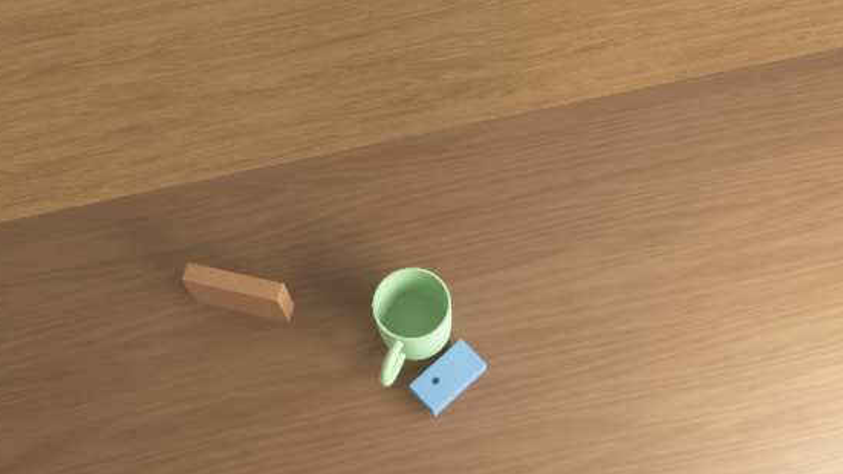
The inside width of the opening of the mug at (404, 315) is 7 centimeters.
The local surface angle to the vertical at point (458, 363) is 90 deg.
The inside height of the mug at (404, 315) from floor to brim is 6 centimeters.
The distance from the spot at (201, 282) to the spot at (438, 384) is 24 centimeters.
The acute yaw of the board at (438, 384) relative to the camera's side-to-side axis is 42 deg.
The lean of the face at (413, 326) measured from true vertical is 90 deg.
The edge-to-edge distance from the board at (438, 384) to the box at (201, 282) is 14 centimeters.
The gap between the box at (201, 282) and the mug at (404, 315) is 9 centimeters.
